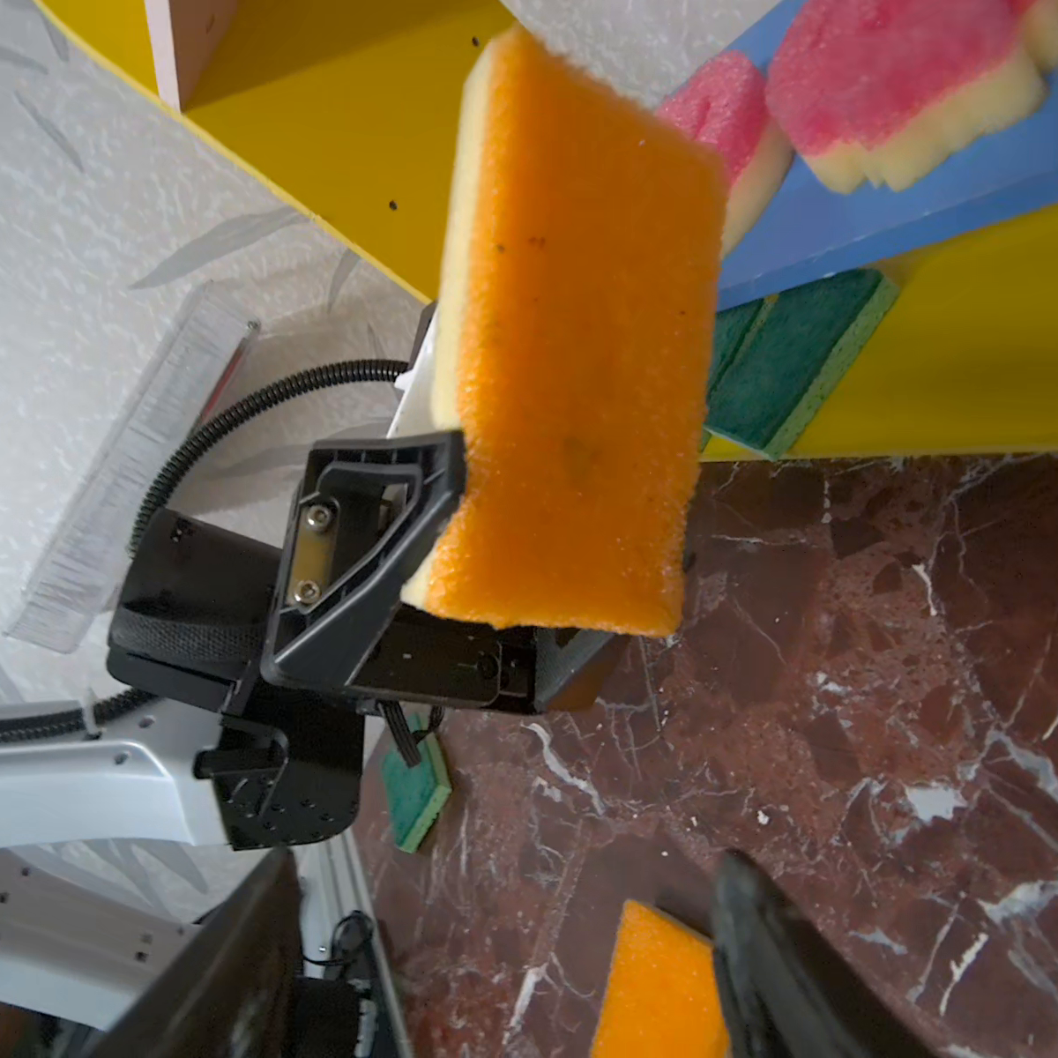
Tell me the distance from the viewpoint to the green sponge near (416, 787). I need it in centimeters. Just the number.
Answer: 56.1
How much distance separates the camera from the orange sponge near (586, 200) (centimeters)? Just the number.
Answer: 13.1
